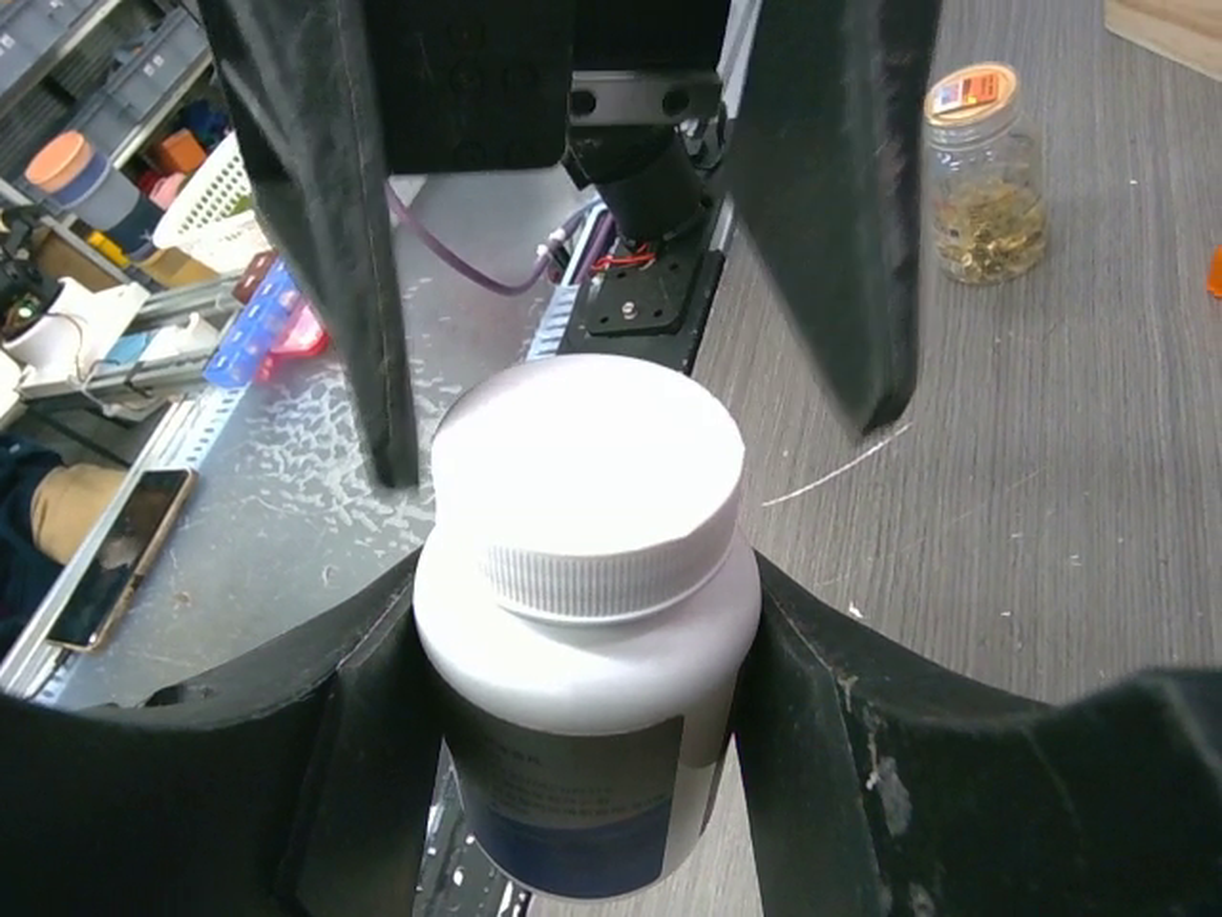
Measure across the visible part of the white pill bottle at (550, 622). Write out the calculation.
Actual size: about 4.5 cm
Opposite edges: (414, 605), (748, 647)
Size in pixels = sqrt((748 - 414)^2 + (647 - 605)^2) = 337 px
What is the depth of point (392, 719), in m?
0.100
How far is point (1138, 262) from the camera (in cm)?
34.5
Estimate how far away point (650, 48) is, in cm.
15.6
